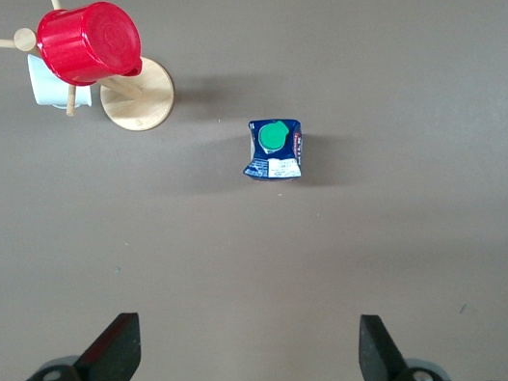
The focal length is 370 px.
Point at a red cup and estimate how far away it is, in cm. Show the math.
Position in the image: (89, 42)
Edge pixels: (41, 53), (137, 35)
Size in the image = sqrt((137 - 41)^2 + (53 - 35)^2) = 98 px
Actual size ≈ 9.6 cm
Distance = focal length * actual size / size in the image = 370 * 9.6 / 98 = 36.2 cm
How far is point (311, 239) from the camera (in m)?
0.663
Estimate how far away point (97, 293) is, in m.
0.681
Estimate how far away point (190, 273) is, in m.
0.674
